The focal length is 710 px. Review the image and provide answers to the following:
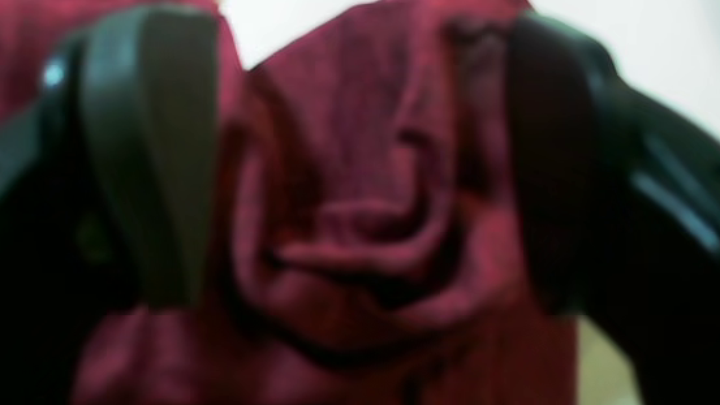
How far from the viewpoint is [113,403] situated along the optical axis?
0.13 m

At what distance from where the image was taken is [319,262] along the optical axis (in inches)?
5.21

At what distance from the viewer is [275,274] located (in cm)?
13.3

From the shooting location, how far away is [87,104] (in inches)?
3.08

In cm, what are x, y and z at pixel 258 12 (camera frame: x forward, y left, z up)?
(17.7, 2.6, 4.8)

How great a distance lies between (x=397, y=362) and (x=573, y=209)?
5.7 cm

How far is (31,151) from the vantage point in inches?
3.17

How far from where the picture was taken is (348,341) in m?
0.13

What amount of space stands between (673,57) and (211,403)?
0.14 metres

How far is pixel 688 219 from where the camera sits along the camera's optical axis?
7.3 cm

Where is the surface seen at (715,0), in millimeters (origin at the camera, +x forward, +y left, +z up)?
(181, -93, 53)

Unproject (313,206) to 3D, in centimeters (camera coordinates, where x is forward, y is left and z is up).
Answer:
(14.1, 0.9, 0.0)

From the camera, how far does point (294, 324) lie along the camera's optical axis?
0.13 meters

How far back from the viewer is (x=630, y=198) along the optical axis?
81 mm

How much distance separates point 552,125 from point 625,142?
0.49 inches
